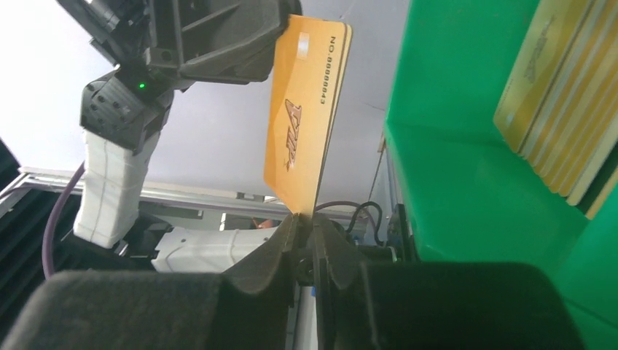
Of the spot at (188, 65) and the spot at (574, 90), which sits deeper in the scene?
It would be the spot at (188, 65).
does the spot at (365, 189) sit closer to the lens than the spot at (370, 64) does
No.
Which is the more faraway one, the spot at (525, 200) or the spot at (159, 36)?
The farther one is the spot at (159, 36).
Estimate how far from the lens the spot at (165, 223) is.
About 466 millimeters.
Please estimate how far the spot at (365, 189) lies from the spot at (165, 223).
About 475 millimeters.
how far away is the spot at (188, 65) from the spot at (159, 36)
About 32 millimeters, straight-line.
